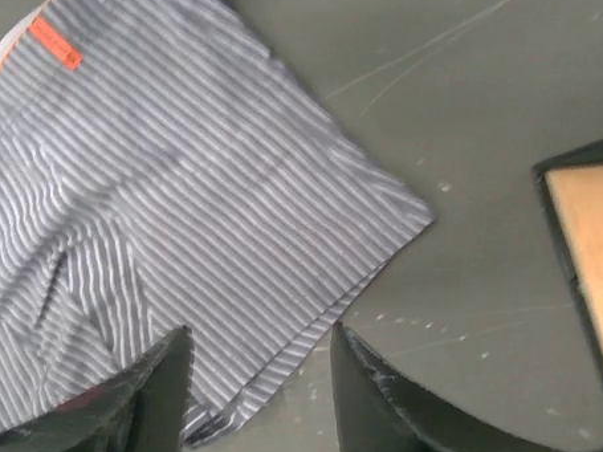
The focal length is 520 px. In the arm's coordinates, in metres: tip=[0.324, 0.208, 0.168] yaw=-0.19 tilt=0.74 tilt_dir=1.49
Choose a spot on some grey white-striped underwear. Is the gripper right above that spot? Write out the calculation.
Grey white-striped underwear: pixel (143, 179)
Spot straight below the gripper: (291, 267)
Offset right in the picture ≈ -0.087 m
Offset up in the picture ≈ 0.049 m
Picture right, in the arm's axes = (cos(yaw), sin(yaw)) = (cos(-0.19), sin(-0.19)) = (0.982, -0.189)
Picture up, in the arm's axes = (-sin(yaw), cos(yaw)) = (0.189, 0.982)
Move = offset right × picture right + offset up × picture up = -0.087 × (0.982, -0.189) + 0.049 × (0.189, 0.982) = (-0.076, 0.065) m
Goal = tip + move = (0.324, 0.208) + (-0.076, 0.065) = (0.248, 0.273) m
Distance to move = √((-0.076)² + 0.065²) = 0.100 m
Lined up (within 0.02 m)? 0.100 ≥ 0.02, so no
